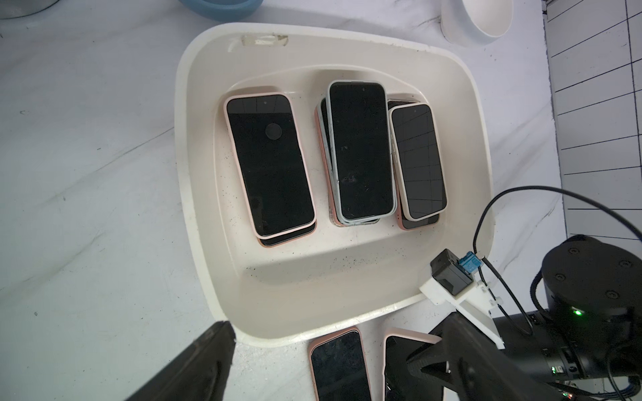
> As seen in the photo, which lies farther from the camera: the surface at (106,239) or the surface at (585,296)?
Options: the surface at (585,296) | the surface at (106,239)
the surface at (106,239)
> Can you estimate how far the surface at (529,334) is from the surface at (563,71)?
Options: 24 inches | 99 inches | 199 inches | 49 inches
24 inches
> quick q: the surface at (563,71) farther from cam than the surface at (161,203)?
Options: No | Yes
Yes
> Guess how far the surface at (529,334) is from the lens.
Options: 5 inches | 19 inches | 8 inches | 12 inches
8 inches
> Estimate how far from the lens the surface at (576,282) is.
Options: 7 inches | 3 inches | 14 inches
7 inches
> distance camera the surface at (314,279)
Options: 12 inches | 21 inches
12 inches
